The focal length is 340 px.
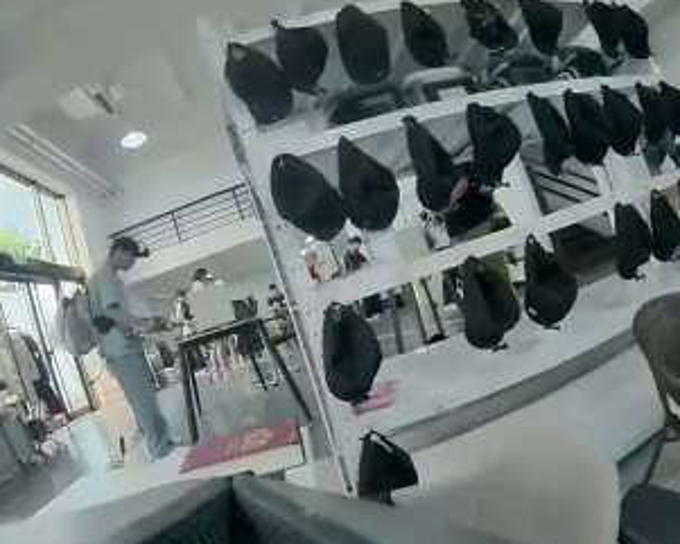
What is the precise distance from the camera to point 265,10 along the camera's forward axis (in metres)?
1.627

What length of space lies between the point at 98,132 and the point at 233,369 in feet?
14.758

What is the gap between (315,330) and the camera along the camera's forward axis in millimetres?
874

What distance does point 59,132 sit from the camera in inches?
159.07

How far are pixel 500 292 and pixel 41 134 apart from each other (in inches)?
241.55

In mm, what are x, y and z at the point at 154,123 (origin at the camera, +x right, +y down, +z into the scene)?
(-2995, -2675, 5064)

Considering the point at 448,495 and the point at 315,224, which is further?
the point at 315,224

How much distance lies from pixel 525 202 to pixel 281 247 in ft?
11.736

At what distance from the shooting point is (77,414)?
3.380 meters

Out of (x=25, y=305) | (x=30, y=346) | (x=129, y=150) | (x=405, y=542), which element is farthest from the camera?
(x=129, y=150)

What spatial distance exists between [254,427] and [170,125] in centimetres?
612.3

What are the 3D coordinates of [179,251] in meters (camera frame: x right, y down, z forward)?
(-2.838, -0.419, 5.658)

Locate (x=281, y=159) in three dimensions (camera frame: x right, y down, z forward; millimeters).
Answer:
(-144, -300, 884)

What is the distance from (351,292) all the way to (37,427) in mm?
3461

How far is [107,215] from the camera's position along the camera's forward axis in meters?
5.444

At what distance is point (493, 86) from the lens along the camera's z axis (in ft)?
4.265

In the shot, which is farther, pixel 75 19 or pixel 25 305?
pixel 25 305

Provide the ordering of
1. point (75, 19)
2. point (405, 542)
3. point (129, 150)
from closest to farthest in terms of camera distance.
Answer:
point (405, 542)
point (75, 19)
point (129, 150)

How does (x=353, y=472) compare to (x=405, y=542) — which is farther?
(x=353, y=472)

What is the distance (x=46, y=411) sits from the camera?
2.516m

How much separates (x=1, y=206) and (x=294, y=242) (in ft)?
16.440

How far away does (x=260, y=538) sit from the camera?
77 millimetres

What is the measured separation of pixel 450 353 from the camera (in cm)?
126.6
